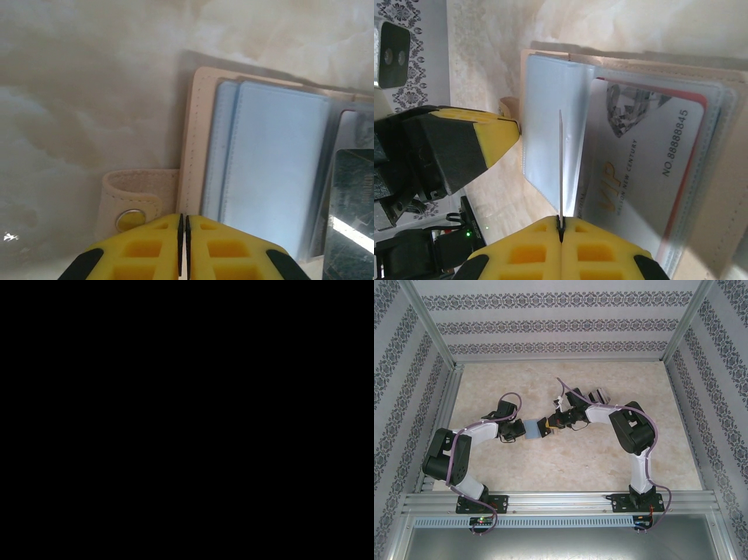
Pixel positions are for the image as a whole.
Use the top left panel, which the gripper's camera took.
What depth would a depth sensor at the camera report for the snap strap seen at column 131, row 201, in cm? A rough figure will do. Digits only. 9
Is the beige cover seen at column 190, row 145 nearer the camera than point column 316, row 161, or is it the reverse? beige cover seen at column 190, row 145
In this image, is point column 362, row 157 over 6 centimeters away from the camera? Yes
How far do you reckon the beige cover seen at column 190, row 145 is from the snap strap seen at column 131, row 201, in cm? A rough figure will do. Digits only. 3
